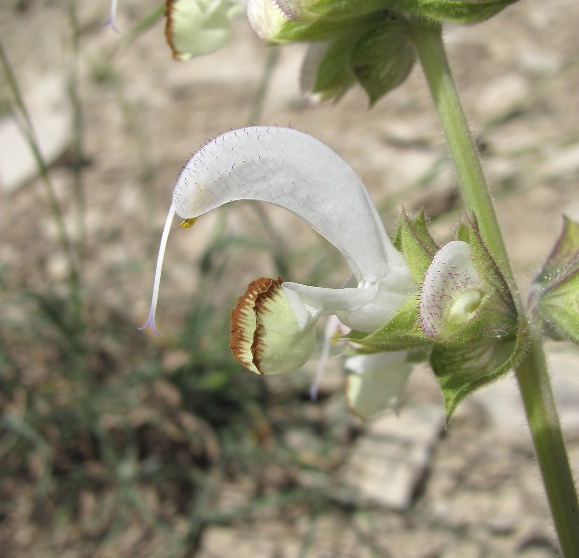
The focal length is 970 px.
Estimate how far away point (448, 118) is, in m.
0.121
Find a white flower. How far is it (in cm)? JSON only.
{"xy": [316, 205], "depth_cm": 11.6}
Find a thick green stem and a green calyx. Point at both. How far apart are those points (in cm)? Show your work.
Thick green stem: at (458, 138), depth ~ 12.0 cm
Green calyx: at (452, 311), depth ~ 11.0 cm
Gap in the image plane ~ 2.1 cm
Depth gap = 12.0 - 11.0 = 1.0 cm
Total distance = sqrt(gap in the image plane**2 + depth gap**2) = sqrt(2.1**2 + 1.0**2) = 2.3 cm
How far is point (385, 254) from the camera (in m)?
0.118
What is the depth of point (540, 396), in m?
0.119
